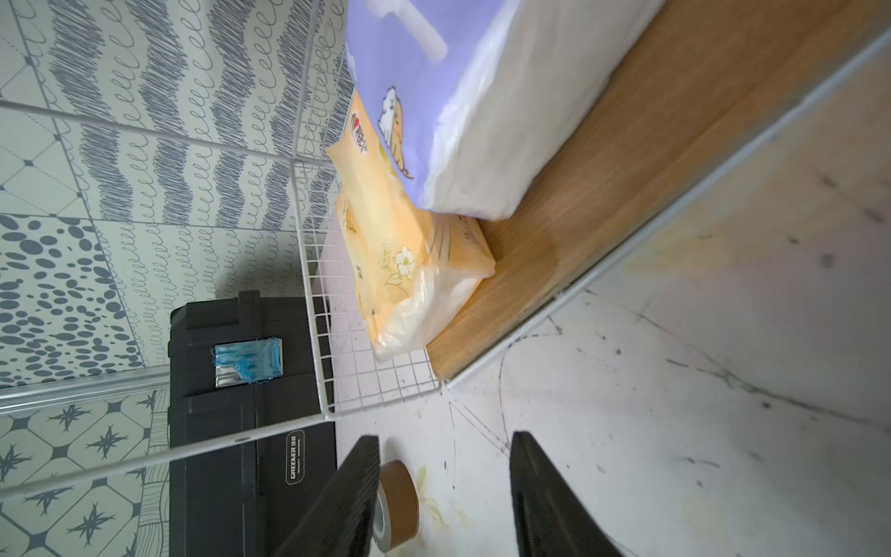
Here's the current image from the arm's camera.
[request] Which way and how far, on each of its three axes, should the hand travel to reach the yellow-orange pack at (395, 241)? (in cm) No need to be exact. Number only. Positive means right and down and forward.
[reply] [-2, -3, +8]
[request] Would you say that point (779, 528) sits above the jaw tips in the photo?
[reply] no
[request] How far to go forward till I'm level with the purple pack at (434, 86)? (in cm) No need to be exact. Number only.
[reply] 5
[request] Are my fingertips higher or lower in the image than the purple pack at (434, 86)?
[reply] lower
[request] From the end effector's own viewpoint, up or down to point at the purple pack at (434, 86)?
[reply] up
